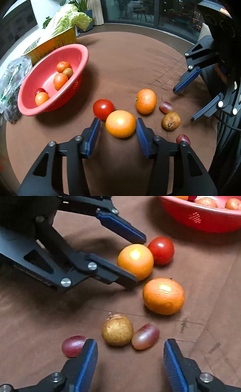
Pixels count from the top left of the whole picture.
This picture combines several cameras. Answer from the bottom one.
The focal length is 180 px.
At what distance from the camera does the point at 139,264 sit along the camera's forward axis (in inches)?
6.67

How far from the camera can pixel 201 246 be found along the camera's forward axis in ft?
0.69

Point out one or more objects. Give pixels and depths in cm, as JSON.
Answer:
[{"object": "brown fruit", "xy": [117, 330], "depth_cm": 13.9}, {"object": "grape", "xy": [145, 336], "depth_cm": 14.2}]

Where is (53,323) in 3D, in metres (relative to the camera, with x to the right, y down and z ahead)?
(-0.071, 0.030, 0.181)

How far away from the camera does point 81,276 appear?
0.480 feet

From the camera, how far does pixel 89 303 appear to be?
188 mm

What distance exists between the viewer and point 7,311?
0.20 metres

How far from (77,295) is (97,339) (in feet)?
0.19

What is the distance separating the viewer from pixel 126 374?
0.14 m

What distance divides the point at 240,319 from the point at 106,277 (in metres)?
0.14

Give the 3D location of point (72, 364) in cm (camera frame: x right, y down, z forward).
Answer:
(-2.7, 3.8, 9.1)

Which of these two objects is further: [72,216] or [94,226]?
[72,216]

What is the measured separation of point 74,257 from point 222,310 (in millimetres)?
145

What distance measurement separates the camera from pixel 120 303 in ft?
0.60

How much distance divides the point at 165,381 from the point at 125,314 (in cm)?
7.3

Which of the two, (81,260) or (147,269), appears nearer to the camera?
(81,260)

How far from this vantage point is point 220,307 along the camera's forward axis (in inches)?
6.27

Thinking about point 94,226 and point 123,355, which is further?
point 94,226
